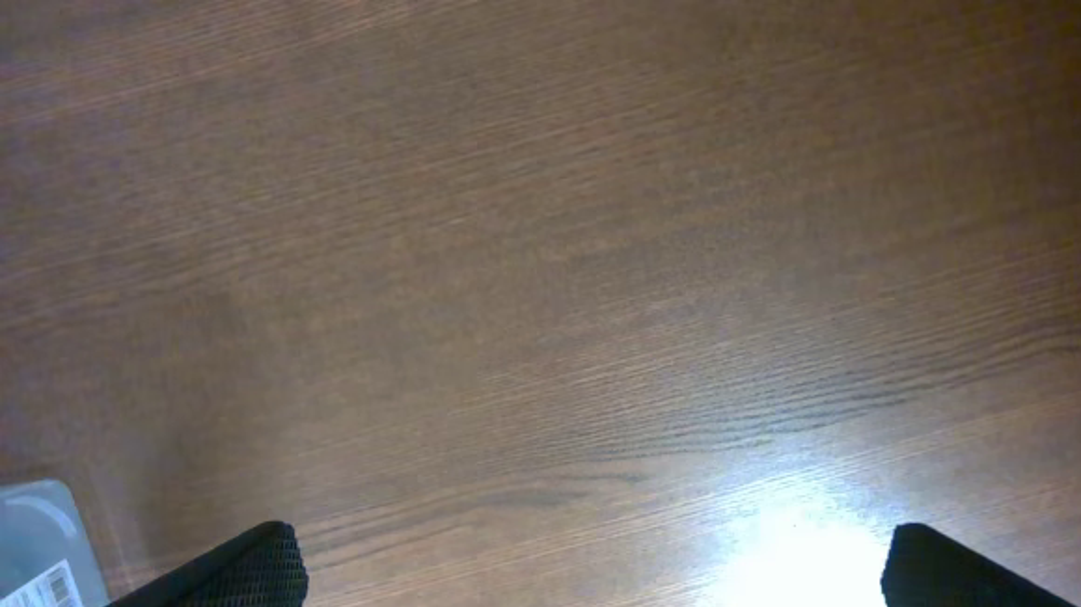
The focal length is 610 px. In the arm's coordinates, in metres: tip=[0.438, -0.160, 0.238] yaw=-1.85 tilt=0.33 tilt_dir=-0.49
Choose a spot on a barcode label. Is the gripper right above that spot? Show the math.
Barcode label: at (43, 606)
Where the gripper would land: (561, 348)
Offset right in the picture: about -0.257 m
Offset up in the picture: about -0.124 m
Picture right, in the arm's axes = (cos(yaw), sin(yaw)) = (cos(-1.85), sin(-1.85)) = (-0.276, -0.961)
Picture up, in the arm's axes = (-sin(yaw), cos(yaw)) = (0.961, -0.276)
Move = offset right * picture right + offset up * picture up = -0.257 * (-0.276, -0.961) + (-0.124) * (0.961, -0.276) = (-0.048, 0.281) m
Target = tip + move = (0.438, -0.160) + (-0.048, 0.281) = (0.390, 0.121) m
Length of the move = sqrt((-0.048)^2 + 0.281^2) = 0.285 m
Lined up (within 0.02 m)? 0.285 >= 0.02, so no
